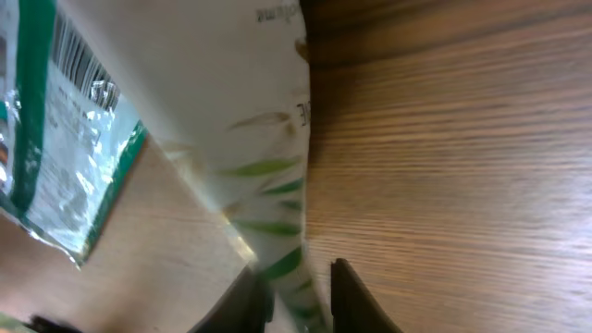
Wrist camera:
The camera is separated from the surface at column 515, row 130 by 3.4 inches.
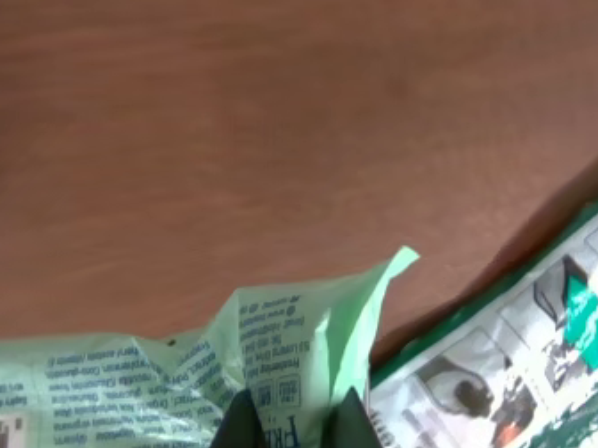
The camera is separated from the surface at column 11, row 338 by 9.3 inches.
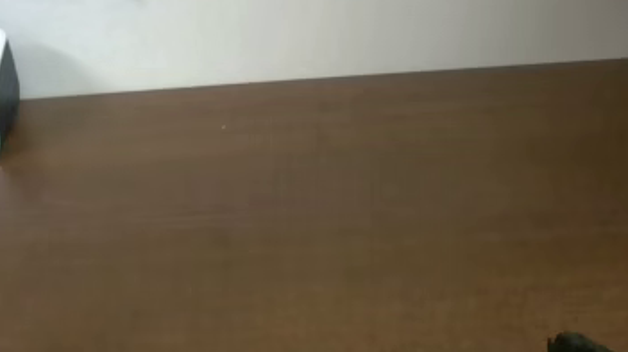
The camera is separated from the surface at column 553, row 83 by 24.2 inches.
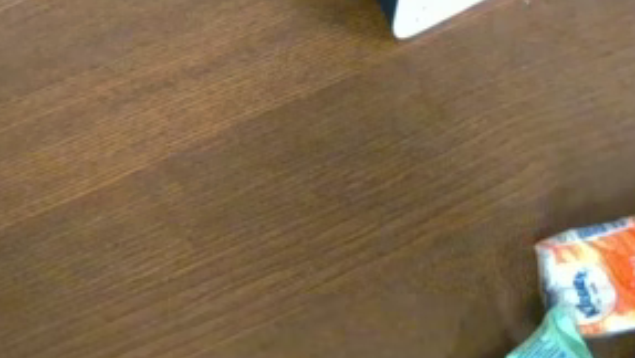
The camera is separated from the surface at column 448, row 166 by 16.2 inches.
